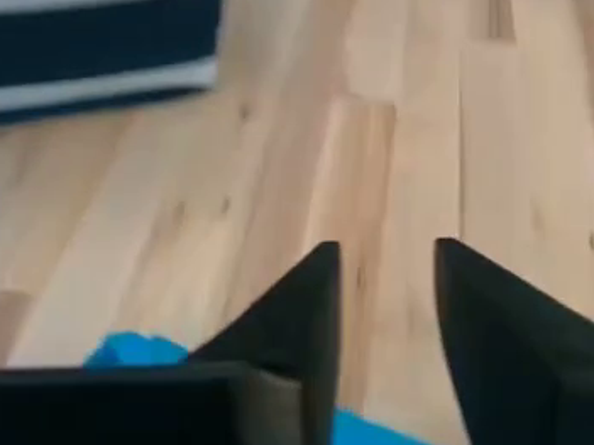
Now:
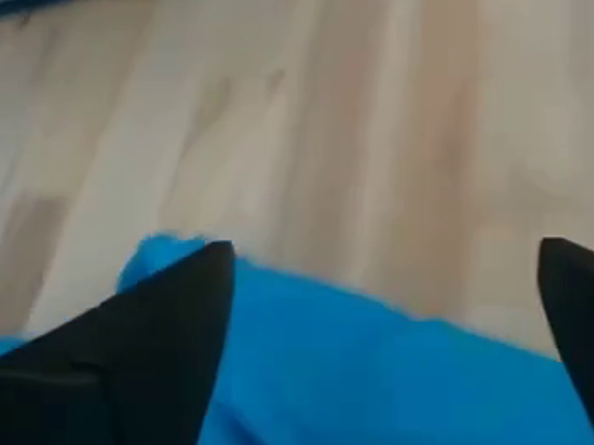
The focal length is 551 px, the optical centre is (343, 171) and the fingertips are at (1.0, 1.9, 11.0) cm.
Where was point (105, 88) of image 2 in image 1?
[74, 199]
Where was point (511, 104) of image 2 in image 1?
[410, 242]
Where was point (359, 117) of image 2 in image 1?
[291, 243]
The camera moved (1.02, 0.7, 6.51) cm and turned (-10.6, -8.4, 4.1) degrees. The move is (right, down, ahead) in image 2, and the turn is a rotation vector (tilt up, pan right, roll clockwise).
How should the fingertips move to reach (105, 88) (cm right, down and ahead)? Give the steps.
In image 1: (74, 199)
Lens distortion: small
With the camera's turn undone = (74, 199) rotated by (10.6, 8.4, -4.1) degrees = (166, 113)
Shift in x = 166 - 105 = 61 px
Pixels from centre = 166 - 343 = -177 px
Depth = (focal length * move right - pixels from centre * move ahead) / shift = (551 * 1.02 - (-177) * 6.51) / 61 = (562.02 - (-1152.27)) / 61 = 1714.29 / 61 = 28.1 cm
Right of the camera = (x - centre x) * depth / focal length = (105 - 343) * 28.1 / 551 = -12.1 cm
Down from the camera = (y - centre y) * depth / focal length = (88 - 171) * 28.1 / 551 = -4.2 cm
Offset = (right, down, depth) - fingertips = (-12.1, -4.2, 28.1) - (1.0, 1.9, 11.0) = (-13.1, -6.1, 17.1) cm
Between the fingers? no
